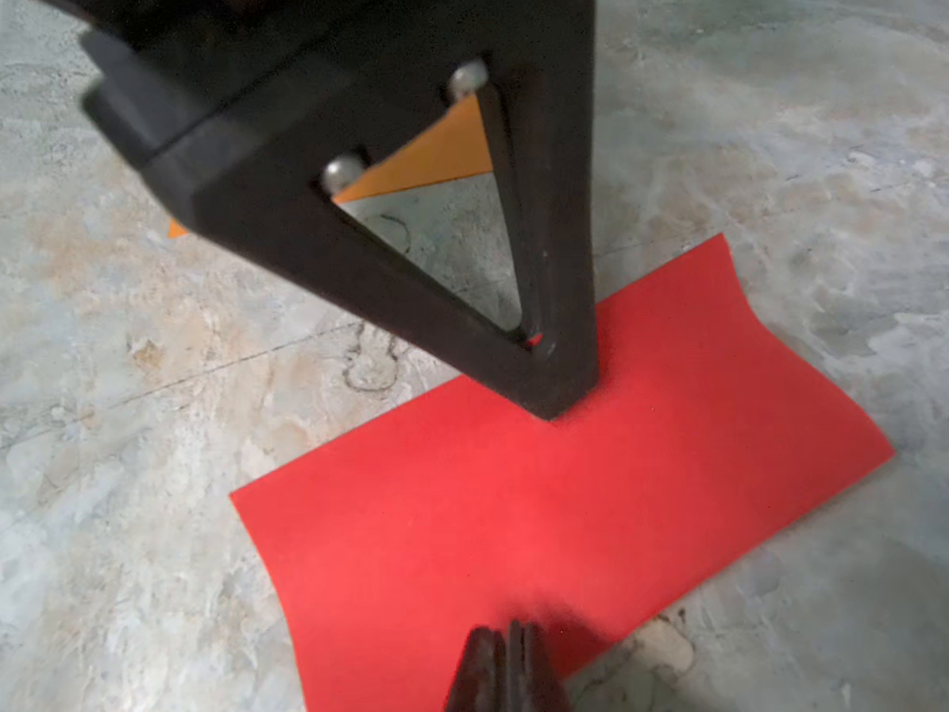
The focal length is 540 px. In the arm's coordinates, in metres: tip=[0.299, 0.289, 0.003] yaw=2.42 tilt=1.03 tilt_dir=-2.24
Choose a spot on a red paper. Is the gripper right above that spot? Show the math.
Red paper: pixel (545, 528)
Going straight down, the gripper lands at: (501, 668)
Gap right in the picture ≈ 0.010 m
Gap up in the picture ≈ 0.023 m
Picture right, in the arm's axes = (cos(yaw), sin(yaw)) = (cos(2.42), sin(2.42)) = (-0.751, 0.661)
Picture up, in the arm's axes = (-sin(yaw), cos(yaw)) = (-0.661, -0.751)
Move = gap right × picture right + gap up × picture up = 0.010 × (-0.751, 0.661) + 0.023 × (-0.661, -0.751) = (-0.023, -0.011) m
Goal = tip + move = (0.299, 0.289) + (-0.023, -0.011) = (0.276, 0.278) m
Length of the move = √((-0.023)² + (-0.011)²) = 0.025 m
Lined up (within 0.02 m)? 0.025 ≥ 0.02, so no
